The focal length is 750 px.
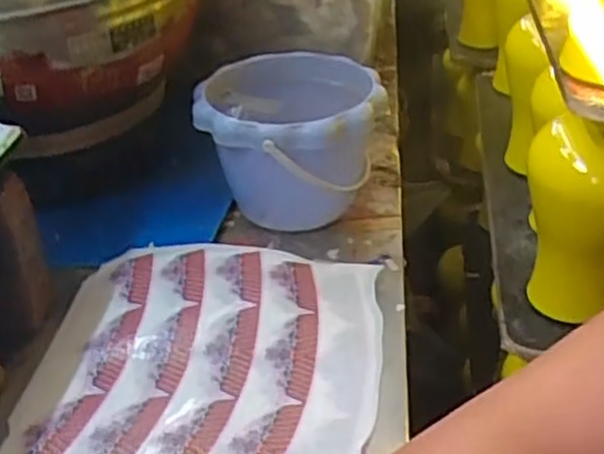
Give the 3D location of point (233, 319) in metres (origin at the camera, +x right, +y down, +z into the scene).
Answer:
(-0.051, 0.068, 0.555)

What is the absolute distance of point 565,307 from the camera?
0.64 meters

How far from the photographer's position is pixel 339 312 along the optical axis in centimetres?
56.5

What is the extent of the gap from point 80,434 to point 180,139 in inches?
13.72

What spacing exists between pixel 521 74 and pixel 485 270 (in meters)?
0.45

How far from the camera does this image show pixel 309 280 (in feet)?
1.96

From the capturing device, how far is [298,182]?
0.61m

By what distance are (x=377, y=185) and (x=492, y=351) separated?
54.1 centimetres

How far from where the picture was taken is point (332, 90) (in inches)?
28.06

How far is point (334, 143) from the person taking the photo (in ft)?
1.96

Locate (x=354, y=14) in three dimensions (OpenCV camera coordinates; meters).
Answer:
(0.063, -0.253, 0.896)

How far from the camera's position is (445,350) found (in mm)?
1156

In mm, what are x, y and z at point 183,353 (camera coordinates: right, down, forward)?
(-85, 90, 533)

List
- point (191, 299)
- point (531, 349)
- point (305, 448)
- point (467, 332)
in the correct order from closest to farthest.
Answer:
point (305, 448)
point (191, 299)
point (531, 349)
point (467, 332)

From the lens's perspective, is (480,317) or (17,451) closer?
(17,451)

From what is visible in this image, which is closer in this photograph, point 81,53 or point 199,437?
point 199,437

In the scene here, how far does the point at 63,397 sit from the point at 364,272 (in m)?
0.25

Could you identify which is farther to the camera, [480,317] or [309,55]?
[480,317]

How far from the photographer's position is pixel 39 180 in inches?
27.47

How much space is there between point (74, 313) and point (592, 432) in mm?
402

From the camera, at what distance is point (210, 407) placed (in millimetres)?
491

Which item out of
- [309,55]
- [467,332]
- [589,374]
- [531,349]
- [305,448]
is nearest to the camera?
[589,374]

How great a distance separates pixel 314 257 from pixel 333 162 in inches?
3.24
